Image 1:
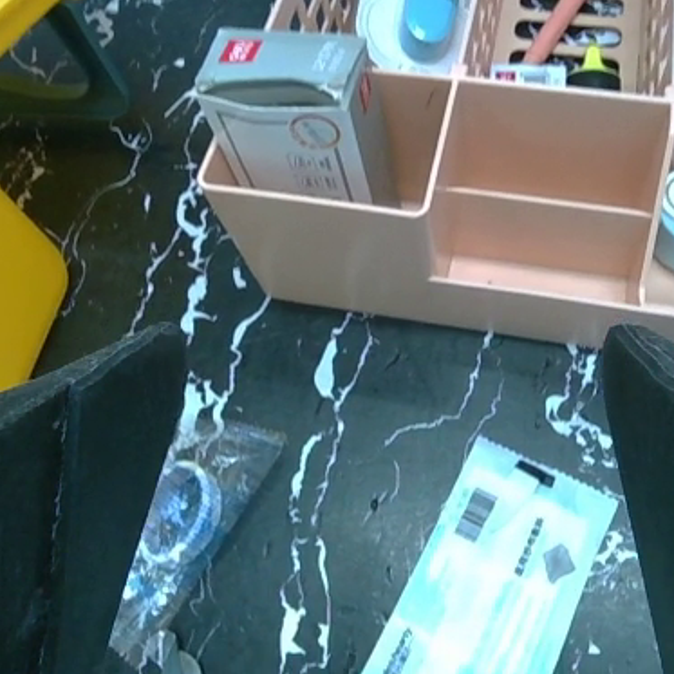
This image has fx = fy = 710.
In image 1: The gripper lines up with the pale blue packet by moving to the right.
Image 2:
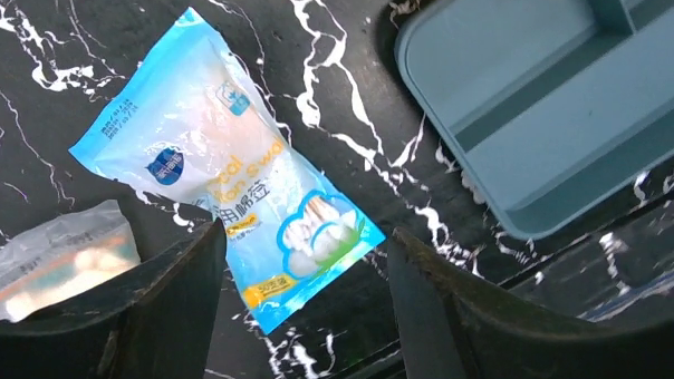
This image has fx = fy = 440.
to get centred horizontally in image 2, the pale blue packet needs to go right.
